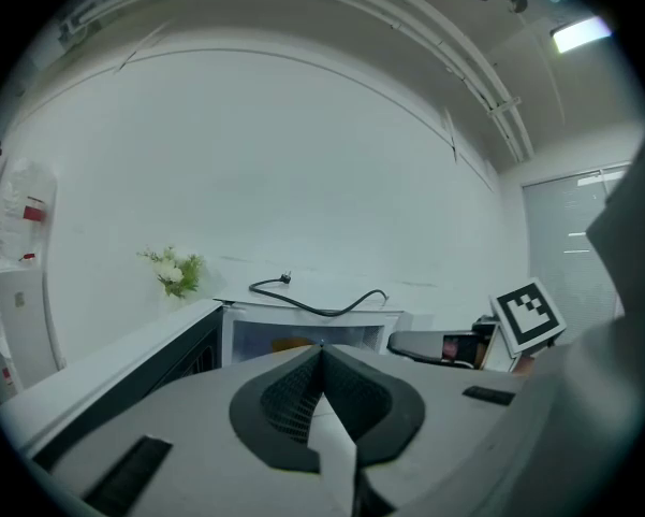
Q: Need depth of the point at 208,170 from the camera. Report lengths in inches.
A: 19.1 inches
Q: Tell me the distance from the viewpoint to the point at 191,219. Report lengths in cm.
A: 46.6 centimeters
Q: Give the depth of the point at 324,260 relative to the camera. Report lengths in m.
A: 0.611 meters
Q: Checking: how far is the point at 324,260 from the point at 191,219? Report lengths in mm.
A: 502 millimeters
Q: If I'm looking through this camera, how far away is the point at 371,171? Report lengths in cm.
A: 70.3 centimeters
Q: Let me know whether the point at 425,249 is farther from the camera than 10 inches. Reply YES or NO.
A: YES
